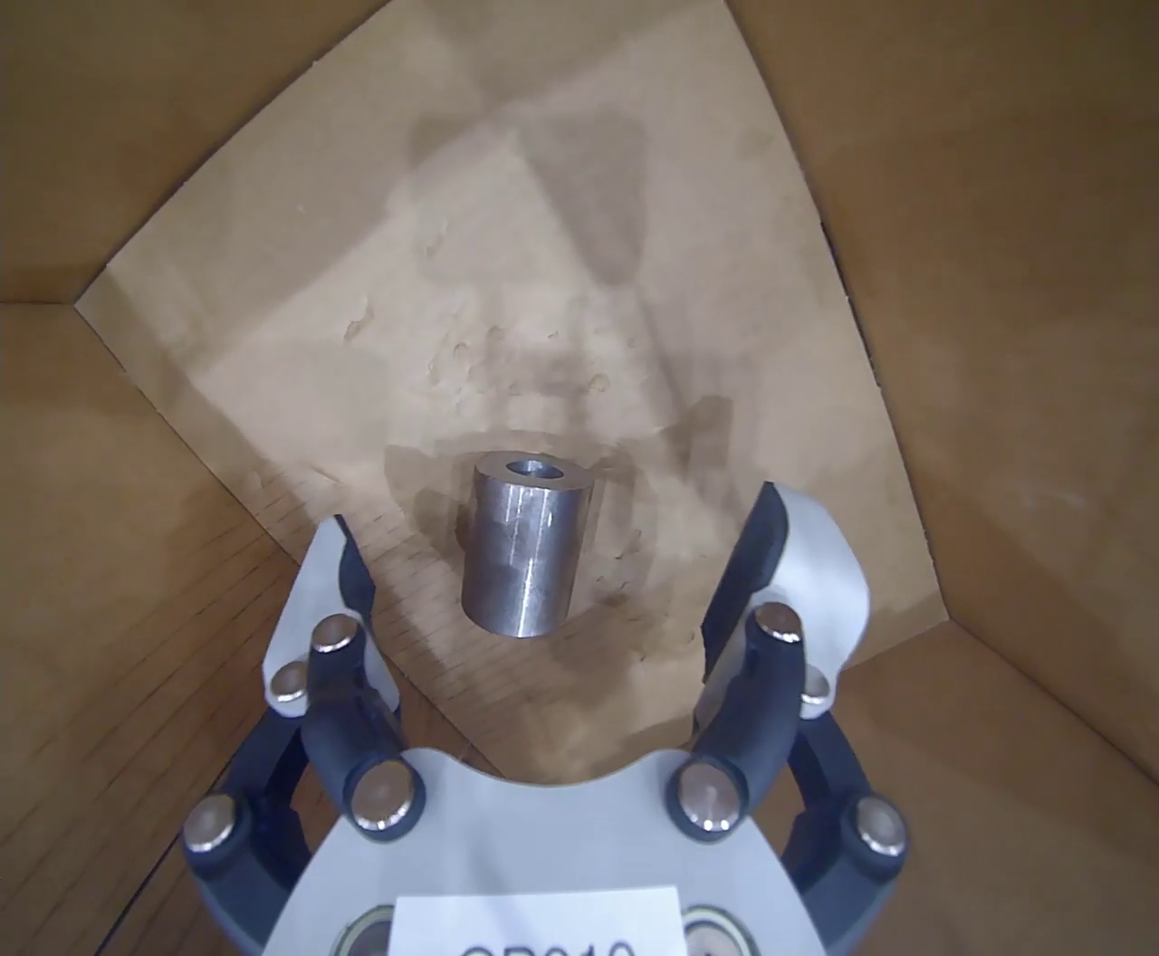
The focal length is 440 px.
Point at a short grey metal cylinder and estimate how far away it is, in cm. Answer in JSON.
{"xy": [529, 516], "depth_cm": 12.4}
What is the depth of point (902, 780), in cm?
14.5
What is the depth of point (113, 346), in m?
0.137
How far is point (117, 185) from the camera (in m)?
0.105
